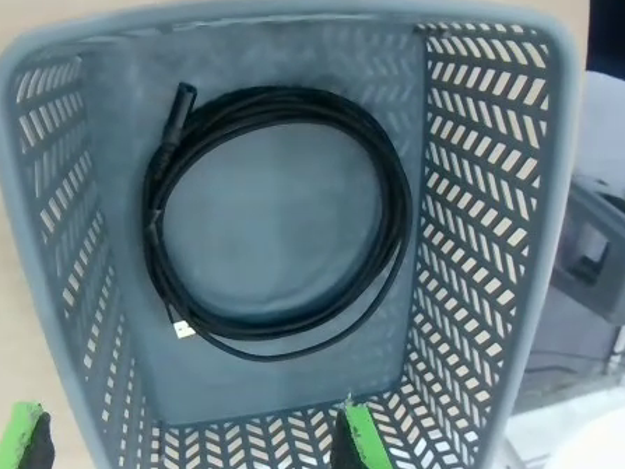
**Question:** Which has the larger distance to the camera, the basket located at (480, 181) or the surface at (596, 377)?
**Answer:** the surface at (596, 377)

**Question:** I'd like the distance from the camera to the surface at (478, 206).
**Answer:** around 27.1cm

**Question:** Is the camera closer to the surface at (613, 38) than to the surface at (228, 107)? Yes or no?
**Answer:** no

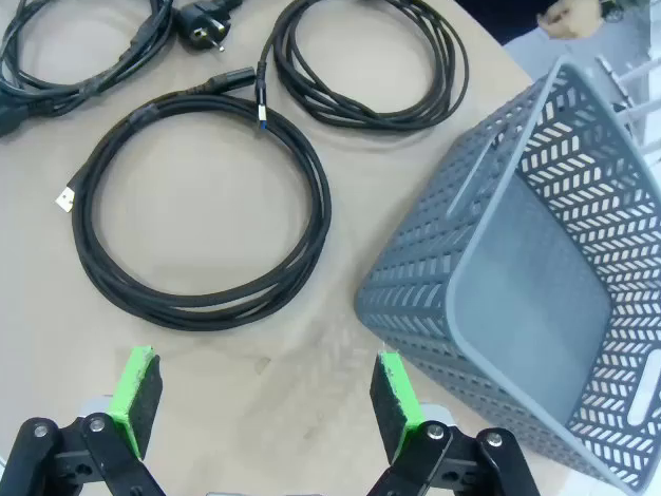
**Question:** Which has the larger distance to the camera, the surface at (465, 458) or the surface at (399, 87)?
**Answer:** the surface at (399, 87)

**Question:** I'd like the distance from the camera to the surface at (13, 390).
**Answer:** around 18.4cm

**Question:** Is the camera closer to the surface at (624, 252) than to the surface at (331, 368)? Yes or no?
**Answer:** no

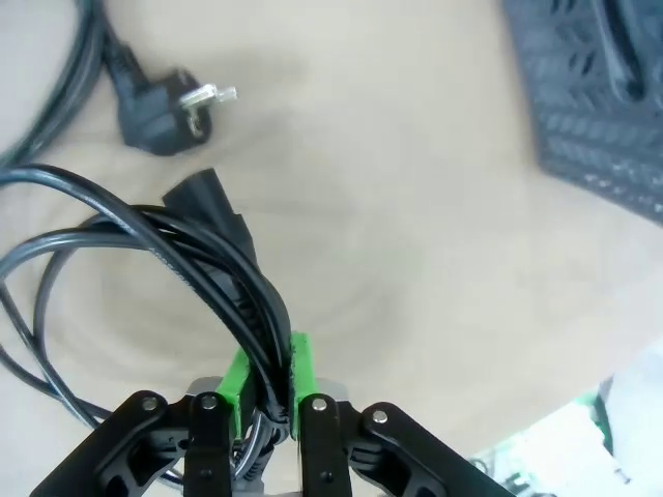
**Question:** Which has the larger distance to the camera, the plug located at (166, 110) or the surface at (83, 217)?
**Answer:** the surface at (83, 217)

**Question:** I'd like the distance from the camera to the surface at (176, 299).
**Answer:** around 19.9cm

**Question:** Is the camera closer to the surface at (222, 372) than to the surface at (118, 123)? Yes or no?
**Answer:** no

